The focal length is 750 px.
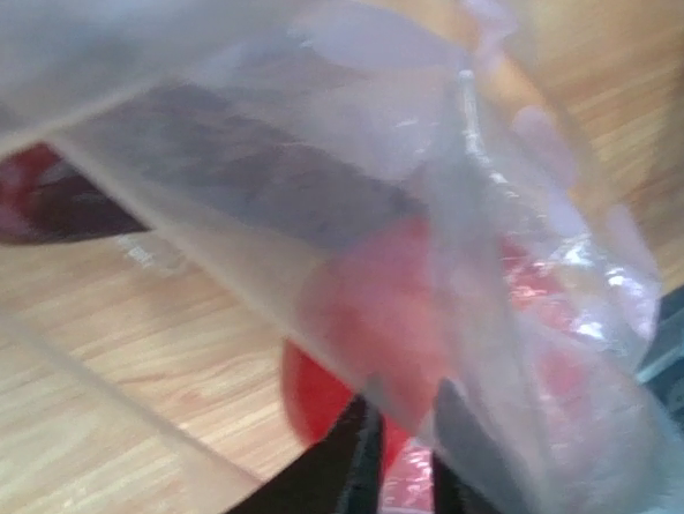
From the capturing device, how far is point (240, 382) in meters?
0.247

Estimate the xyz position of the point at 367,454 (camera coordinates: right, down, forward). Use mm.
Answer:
(4, 28, 105)

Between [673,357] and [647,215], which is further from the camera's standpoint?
[673,357]

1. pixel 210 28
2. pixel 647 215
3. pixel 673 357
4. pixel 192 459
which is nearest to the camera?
pixel 210 28

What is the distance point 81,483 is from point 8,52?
12.6cm

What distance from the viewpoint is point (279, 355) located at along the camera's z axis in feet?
0.825

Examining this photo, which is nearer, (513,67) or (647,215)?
(513,67)

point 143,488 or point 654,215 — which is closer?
point 143,488

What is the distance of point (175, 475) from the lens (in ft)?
0.815

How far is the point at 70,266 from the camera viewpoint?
0.205 metres

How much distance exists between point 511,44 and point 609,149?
7.5 cm

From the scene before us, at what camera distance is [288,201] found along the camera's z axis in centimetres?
20.0

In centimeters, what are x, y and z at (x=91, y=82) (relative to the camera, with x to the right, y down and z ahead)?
(-6.0, -4.2, 18.9)

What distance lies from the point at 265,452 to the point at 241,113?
12.4 centimetres

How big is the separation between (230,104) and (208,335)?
73 mm

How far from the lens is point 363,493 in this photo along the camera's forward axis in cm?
9.3

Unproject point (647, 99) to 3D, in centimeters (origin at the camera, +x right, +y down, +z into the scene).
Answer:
(12.4, -6.4, 29.7)

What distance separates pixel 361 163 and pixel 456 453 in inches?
4.50

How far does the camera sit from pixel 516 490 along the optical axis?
0.087m

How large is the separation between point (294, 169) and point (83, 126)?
2.08 inches

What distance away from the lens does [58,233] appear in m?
0.199

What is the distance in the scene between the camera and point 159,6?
0.629 ft

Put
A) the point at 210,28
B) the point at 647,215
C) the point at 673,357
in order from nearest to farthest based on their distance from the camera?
1. the point at 210,28
2. the point at 647,215
3. the point at 673,357
